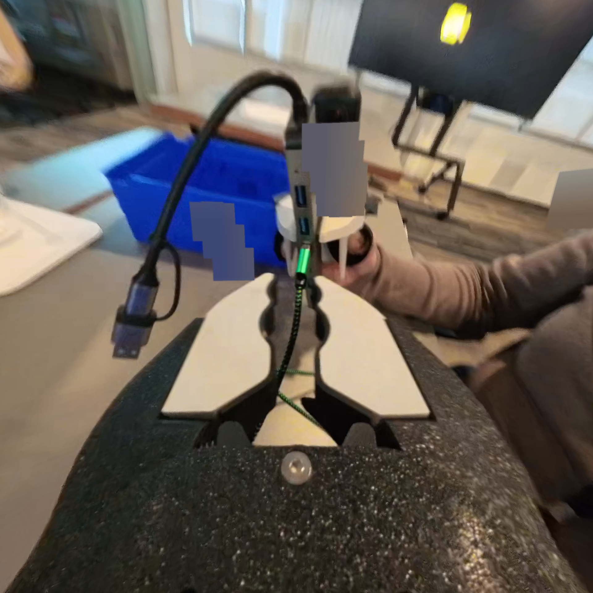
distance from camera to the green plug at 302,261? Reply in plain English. Looks like 140 millimeters.
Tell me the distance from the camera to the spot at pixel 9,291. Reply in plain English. 274 millimeters or so.
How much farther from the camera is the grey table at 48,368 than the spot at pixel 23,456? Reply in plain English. The grey table at 48,368 sits 45 millimeters further back.
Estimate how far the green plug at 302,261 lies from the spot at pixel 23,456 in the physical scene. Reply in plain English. I'd say 252 millimeters.
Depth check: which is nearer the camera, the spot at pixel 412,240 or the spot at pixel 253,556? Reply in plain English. Should be the spot at pixel 253,556.
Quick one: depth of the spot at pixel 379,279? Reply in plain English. 316 millimeters from the camera.
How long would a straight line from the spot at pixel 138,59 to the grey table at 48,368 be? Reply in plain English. About 4506 millimeters, straight-line.
